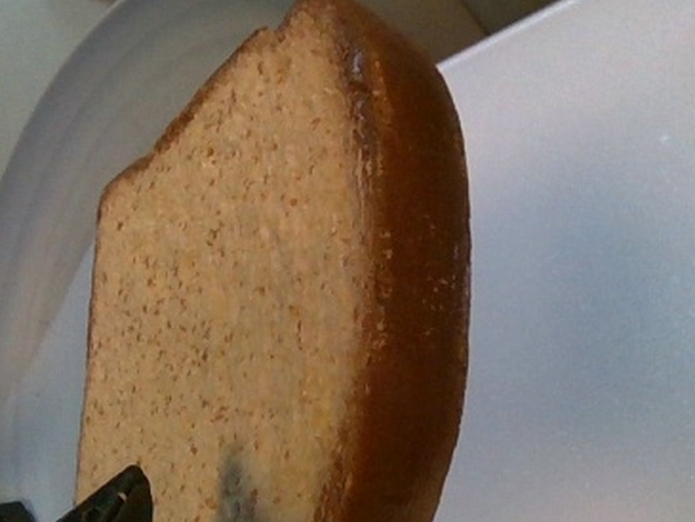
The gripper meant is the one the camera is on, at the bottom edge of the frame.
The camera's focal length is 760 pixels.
* **end effector tip to the bread distance:** 3.4 cm
* **the plate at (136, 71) forward distance from tips along the tool axis:** 15.8 cm
* **jaw alignment to the plate:** 8.7 cm to the left, then 2.3 cm up
